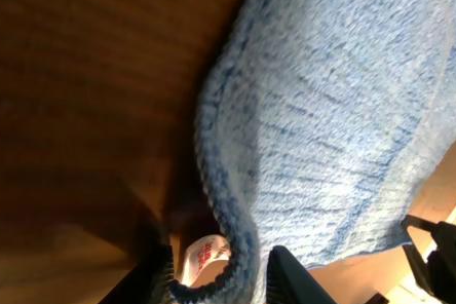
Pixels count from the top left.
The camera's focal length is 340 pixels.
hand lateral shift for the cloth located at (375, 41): right 2in
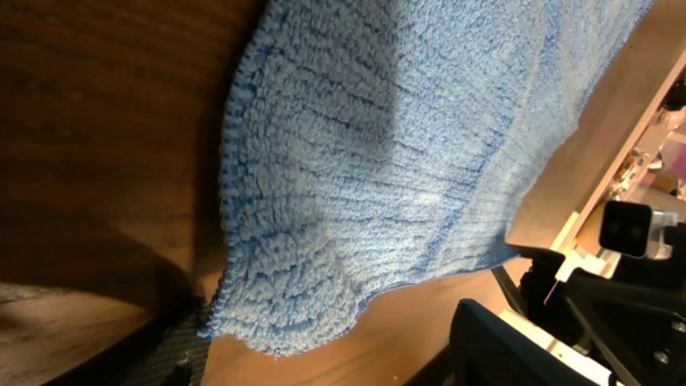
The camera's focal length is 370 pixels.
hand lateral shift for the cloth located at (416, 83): right 1in
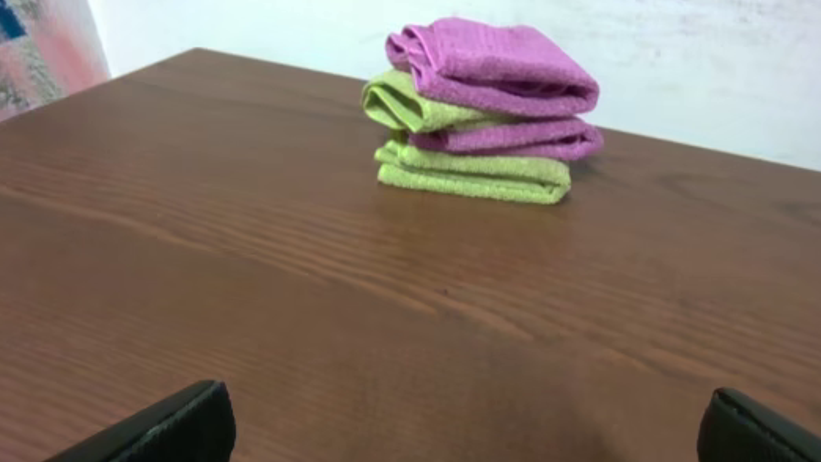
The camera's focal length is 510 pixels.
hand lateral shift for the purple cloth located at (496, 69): right 1in
